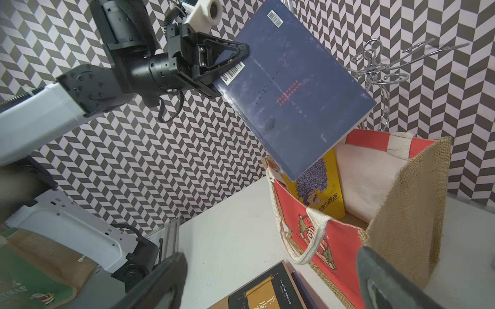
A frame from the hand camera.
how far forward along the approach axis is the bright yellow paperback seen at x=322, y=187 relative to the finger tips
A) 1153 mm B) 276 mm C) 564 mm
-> B
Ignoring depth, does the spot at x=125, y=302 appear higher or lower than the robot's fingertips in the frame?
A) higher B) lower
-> B
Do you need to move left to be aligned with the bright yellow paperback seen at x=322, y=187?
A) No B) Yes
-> A
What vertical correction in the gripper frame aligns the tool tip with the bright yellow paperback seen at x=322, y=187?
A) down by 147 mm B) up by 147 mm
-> A
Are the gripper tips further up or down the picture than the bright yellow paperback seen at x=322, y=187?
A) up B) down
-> B
